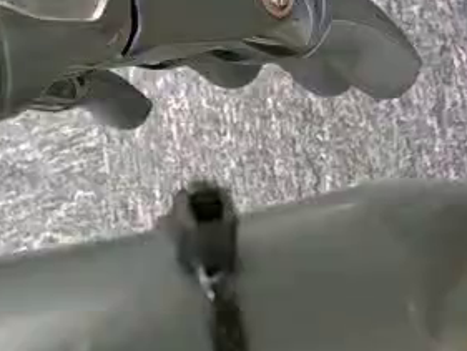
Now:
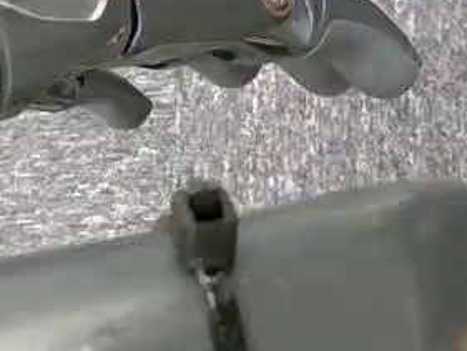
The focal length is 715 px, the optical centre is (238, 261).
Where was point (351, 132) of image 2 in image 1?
[265, 140]
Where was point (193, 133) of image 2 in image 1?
[122, 169]
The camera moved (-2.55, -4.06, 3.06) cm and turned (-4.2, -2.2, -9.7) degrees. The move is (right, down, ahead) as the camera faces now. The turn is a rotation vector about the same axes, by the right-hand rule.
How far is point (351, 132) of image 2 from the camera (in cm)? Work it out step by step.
In image 1: (265, 140)
Lens distortion: small
Without the rotation = (265, 140) rotated by (4.2, 2.2, 9.7) degrees = (318, 94)
Disparity in y = 94 - 132 = -38 px
Pixels from centre = 94 - 261 = -167 px
Depth = (focal length * move down - pixels from centre * move ahead) / disparity = (715 * (-4.06) - (-167) * 3.06) / (-38) = (-2902.9 - (-511.02)) / (-38) = -2391.88 / (-38) = 62.9 cm
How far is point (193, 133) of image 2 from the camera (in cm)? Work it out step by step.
In image 1: (122, 169)
Lens distortion: small
Without the rotation = (122, 169) rotated by (4.2, 2.2, 9.7) degrees = (170, 100)
Disparity in y = 100 - 133 = -33 px
Pixels from centre = 100 - 261 = -161 px
Depth = (focal length * move down - pixels from centre * move ahead) / disparity = (715 * (-4.06) - (-161) * 3.06) / (-33) = (-2902.9 - (-492.66)) / (-33) = -2410.24 / (-33) = 73.0 cm
